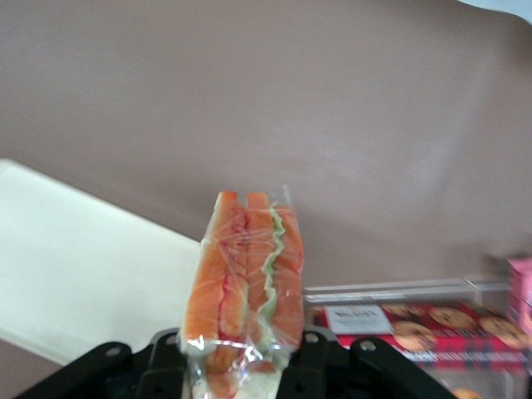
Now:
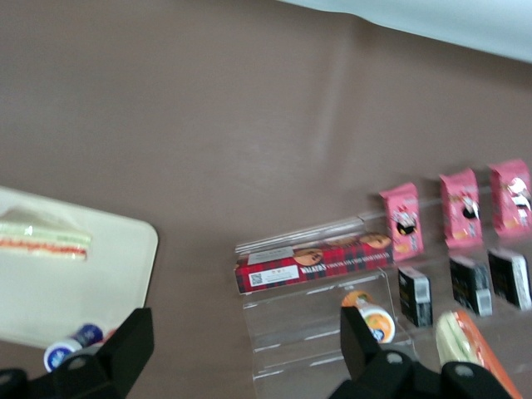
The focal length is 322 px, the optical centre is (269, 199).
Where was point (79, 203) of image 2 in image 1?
[125, 206]
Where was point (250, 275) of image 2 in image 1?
hidden
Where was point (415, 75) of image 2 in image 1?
out of view
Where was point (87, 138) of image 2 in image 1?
[145, 129]
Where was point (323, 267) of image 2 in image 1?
[432, 356]
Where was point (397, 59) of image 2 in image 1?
out of view
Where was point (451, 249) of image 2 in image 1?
out of view
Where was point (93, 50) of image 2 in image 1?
[167, 19]
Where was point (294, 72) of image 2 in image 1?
[418, 83]
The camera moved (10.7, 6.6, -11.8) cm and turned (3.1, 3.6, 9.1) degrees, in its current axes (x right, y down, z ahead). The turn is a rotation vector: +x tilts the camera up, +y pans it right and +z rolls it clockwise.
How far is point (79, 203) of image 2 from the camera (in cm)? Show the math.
Same point in image 1: (125, 206)
Lens distortion: small
Without the rotation = (125, 206) rotated by (-3.1, -3.6, -9.1) degrees = (104, 249)
Parallax in y = 249 - 203 = 46 px
Pixels from centre = 249 - 199 = 50 px
Depth = (focal length * move down - pixels from centre * move ahead) / parallax = (322 * 6.6 - 50 * (-11.8)) / 46 = (2125.2 - (-590)) / 46 = 2715.2 / 46 = 59.0 cm
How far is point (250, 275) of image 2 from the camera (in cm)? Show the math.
Same point in image 1: hidden, so can't triangulate
Depth ~ 47.9 cm
